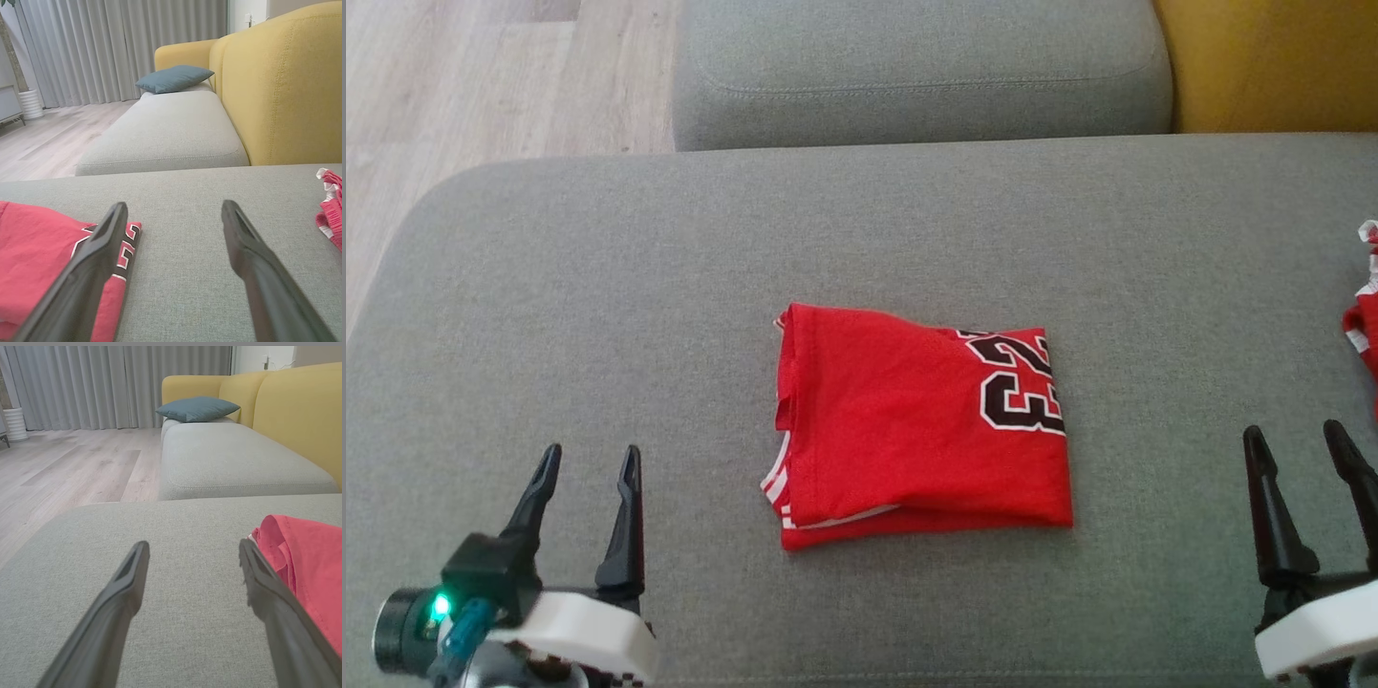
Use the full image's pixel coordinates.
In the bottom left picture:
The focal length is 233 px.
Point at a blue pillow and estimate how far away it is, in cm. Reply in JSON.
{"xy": [197, 408], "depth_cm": 162.2}
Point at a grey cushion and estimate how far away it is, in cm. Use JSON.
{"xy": [183, 522], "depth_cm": 41.0}
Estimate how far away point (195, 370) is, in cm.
324.5
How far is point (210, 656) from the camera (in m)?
0.21
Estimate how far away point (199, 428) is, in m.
1.31
